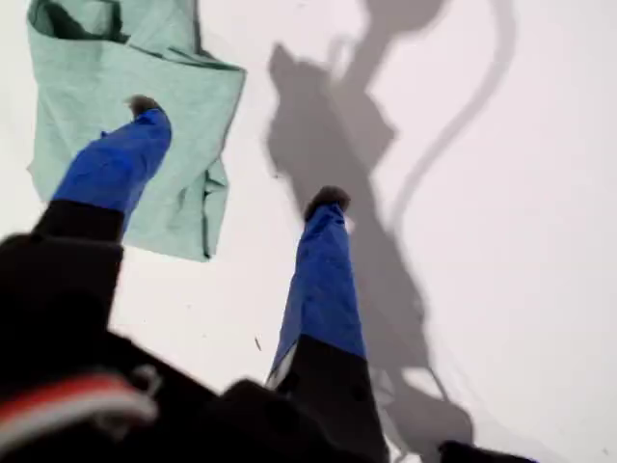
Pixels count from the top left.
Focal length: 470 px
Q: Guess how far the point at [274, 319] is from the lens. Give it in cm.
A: 32.3 cm
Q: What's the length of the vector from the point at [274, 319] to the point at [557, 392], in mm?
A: 177 mm
